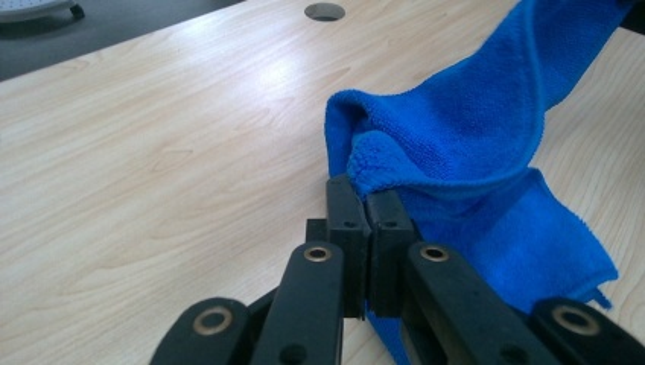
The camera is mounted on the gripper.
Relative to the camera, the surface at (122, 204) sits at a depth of 220 millimeters.
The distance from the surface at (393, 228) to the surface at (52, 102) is 331 millimeters.
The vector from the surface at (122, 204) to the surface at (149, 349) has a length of 99 millimeters.
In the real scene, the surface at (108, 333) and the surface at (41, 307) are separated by 43 millimeters, point to point.
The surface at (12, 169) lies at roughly 235 millimeters from the camera.
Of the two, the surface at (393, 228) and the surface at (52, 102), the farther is the surface at (52, 102).
